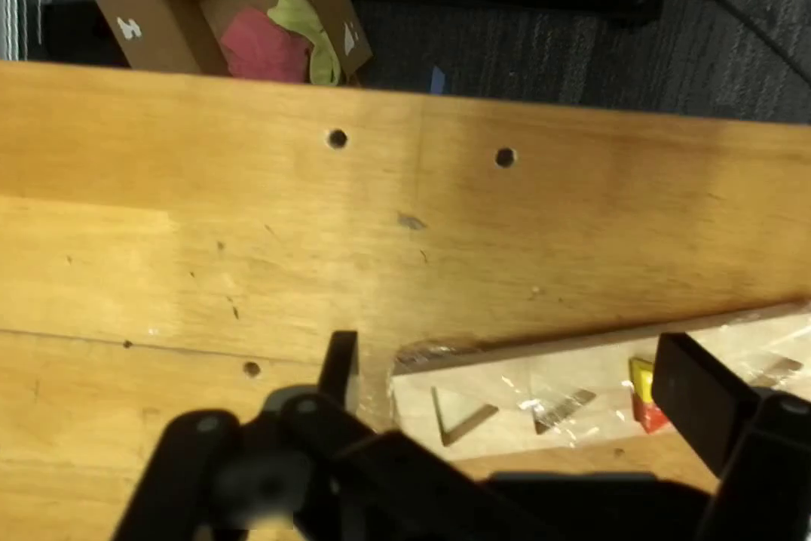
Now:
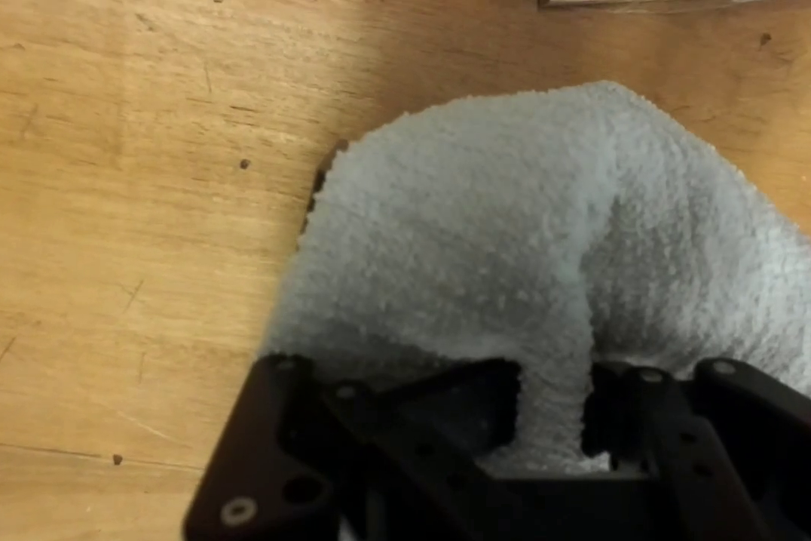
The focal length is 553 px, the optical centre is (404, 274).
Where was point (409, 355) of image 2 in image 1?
out of view
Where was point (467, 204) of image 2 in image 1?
out of view
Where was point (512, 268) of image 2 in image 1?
out of view
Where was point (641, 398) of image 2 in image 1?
on the gripper
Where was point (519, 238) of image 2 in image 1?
out of view
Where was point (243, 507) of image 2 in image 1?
on the gripper
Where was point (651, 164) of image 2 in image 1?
out of view
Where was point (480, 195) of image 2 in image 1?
out of view
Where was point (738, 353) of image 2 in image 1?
out of view
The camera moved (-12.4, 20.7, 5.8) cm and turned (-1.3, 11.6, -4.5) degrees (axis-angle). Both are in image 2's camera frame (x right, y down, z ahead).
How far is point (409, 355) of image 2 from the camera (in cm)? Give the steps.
In image 1: out of view, so can't triangulate
Estimated depth: about 12.8 cm
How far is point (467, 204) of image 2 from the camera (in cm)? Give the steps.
In image 1: out of view, so can't triangulate
Estimated depth: about 12.2 cm
